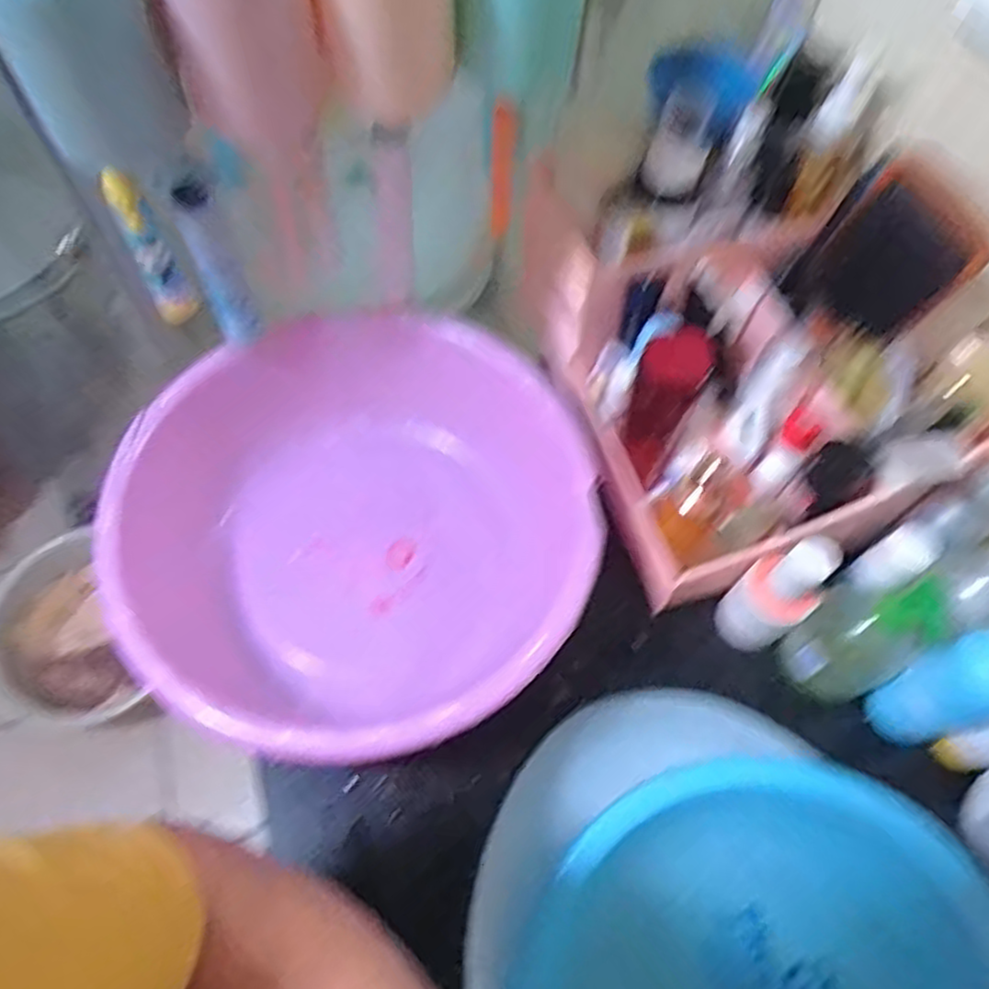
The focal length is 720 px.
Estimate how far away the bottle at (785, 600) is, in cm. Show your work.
Opposite edges: (727, 644), (831, 539)
Physical size parallel to the image plane ≈ 10.9 cm
Apparent size = √((831 - 727)² + (644 - 539)²) = 148 px
Depth = focal length × physical size / apparent size = 720 × 10.9 / 148 = 53.0 cm
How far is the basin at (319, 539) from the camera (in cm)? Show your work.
Opposite edges: (92, 546), (604, 546)
Physical size parallel to the image plane ≈ 39.3 cm
Apparent size = 604 - 92 = 512 px
Depth = focal length × physical size / apparent size = 720 × 39.3 / 512 = 55.3 cm
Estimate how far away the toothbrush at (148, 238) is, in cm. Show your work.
Opposite edges: (111, 167), (188, 321)
Physical size parallel to the image plane ≈ 10.6 cm
Apparent size = √((188 - 111)² + (321 - 167)²) = 172 px
Depth = focal length × physical size / apparent size = 720 × 10.6 / 172 = 44.4 cm
